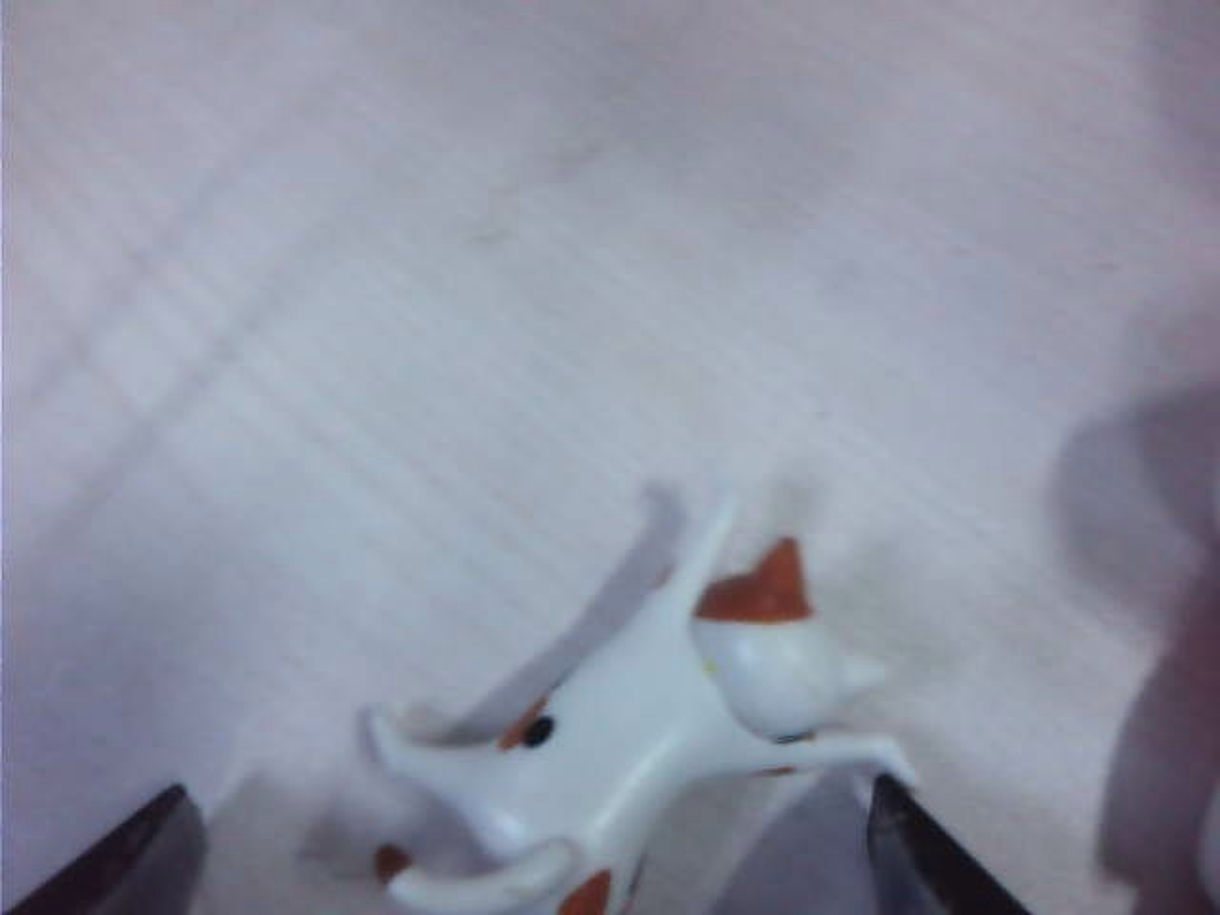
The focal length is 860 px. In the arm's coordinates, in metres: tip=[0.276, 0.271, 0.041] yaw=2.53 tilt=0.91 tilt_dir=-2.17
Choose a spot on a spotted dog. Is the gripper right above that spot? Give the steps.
Spotted dog: at (639, 734)
Where the gripper would land: (540, 792)
Offset right in the image ≈ 0.010 m
Offset up in the image ≈ 0.006 m
Image right, in the arm's axes = (cos(yaw), sin(yaw)) = (cos(2.53), sin(2.53)) = (-0.819, 0.574)
Image up, in the arm's axes = (-sin(yaw), cos(yaw)) = (-0.574, -0.819)
Move = offset right × image right + offset up × image up = 0.010 × (-0.819, 0.574) + 0.006 × (-0.574, -0.819) = (-0.012, 0.001) m
Target = tip + move = (0.276, 0.271) + (-0.012, 0.001) = (0.264, 0.272) m
Length of the move = √((-0.012)² + 0.001²) = 0.012 m
Lined up (within 0.02 m)? 0.012 < 0.02, so yes
